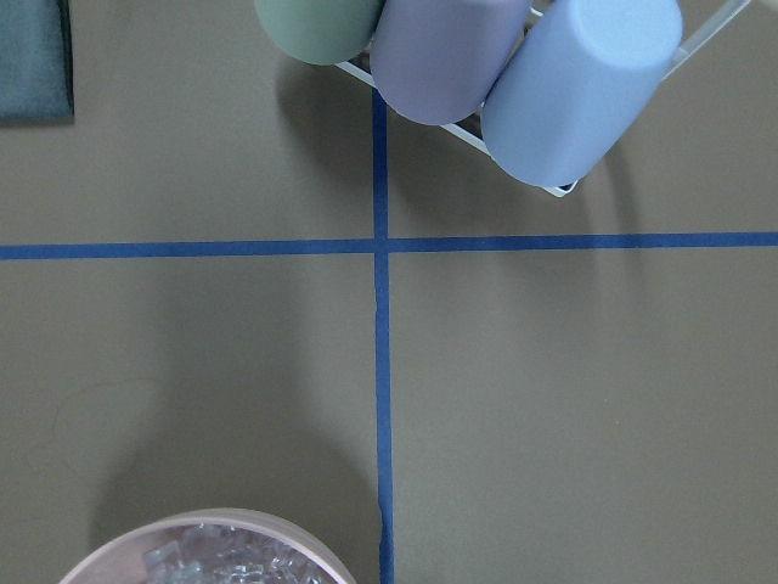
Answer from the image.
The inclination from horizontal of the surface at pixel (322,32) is 80 deg.
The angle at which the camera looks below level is 87 deg.
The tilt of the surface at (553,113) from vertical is 19 deg.
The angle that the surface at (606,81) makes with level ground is 64 deg.
